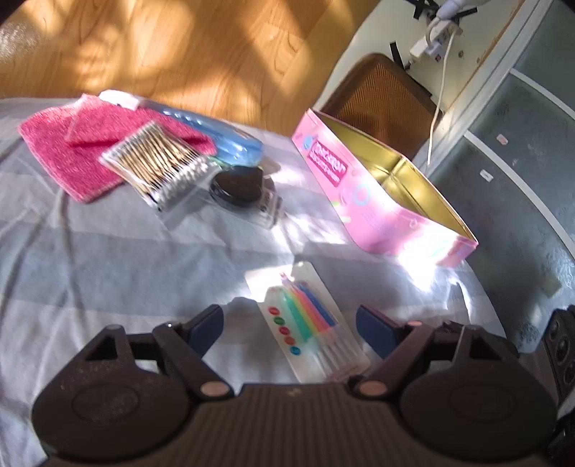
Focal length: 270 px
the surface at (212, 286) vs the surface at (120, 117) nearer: surface at (212, 286)
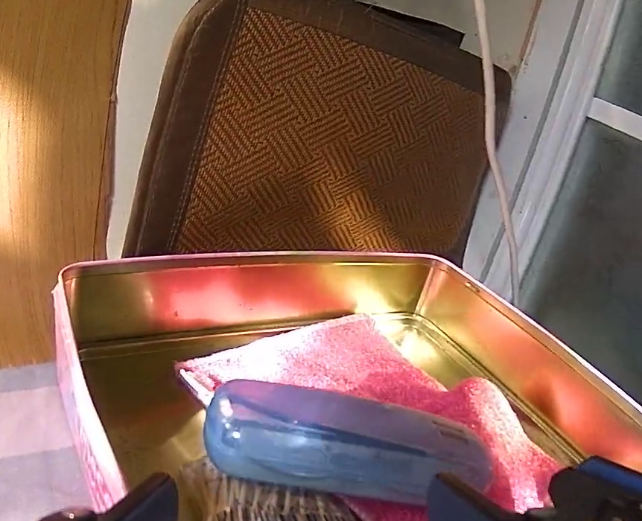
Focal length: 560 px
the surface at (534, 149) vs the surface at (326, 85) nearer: surface at (326, 85)
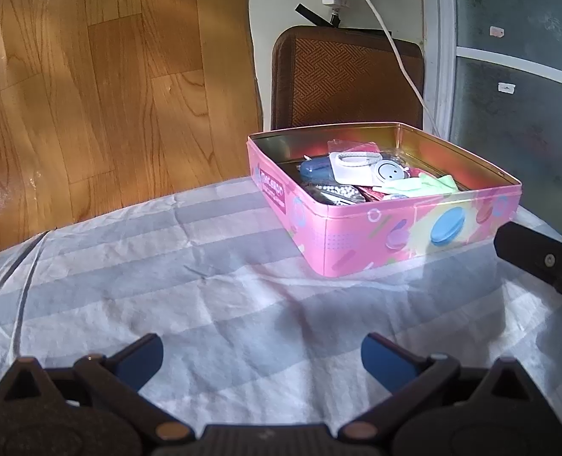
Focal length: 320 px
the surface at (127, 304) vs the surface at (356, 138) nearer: surface at (127, 304)
